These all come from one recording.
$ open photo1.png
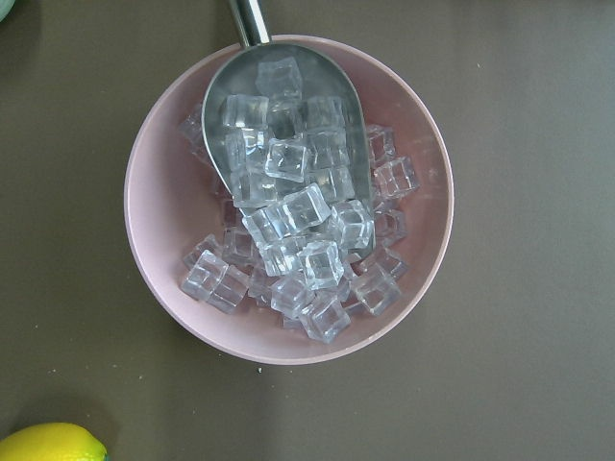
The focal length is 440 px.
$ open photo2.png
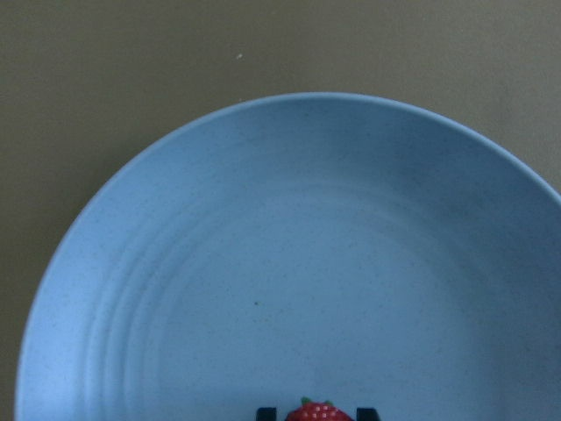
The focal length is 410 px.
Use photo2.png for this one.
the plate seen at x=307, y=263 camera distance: 17.7 cm
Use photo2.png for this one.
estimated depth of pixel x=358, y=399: 16.8 cm
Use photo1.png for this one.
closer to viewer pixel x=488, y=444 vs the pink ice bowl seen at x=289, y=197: the pink ice bowl seen at x=289, y=197
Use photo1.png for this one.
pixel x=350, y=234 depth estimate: 27.2 cm
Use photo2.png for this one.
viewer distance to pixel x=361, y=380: 16.9 cm
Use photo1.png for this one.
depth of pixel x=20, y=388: 36.9 cm
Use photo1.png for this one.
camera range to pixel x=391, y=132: 31.1 cm
